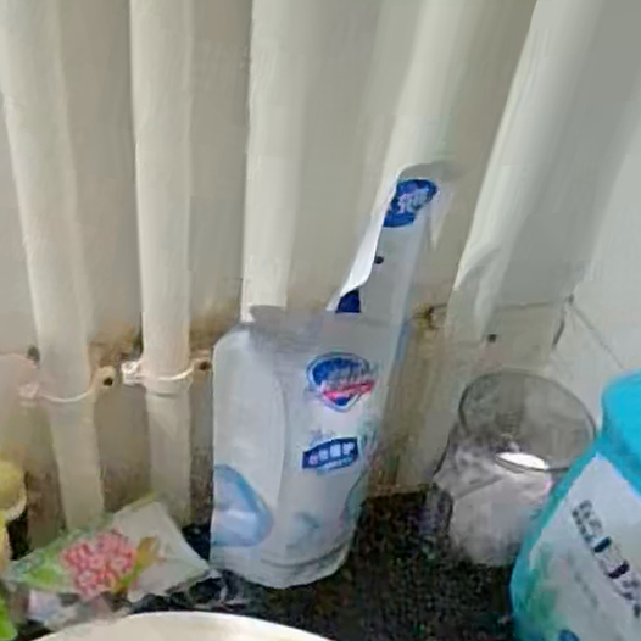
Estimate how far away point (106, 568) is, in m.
0.494
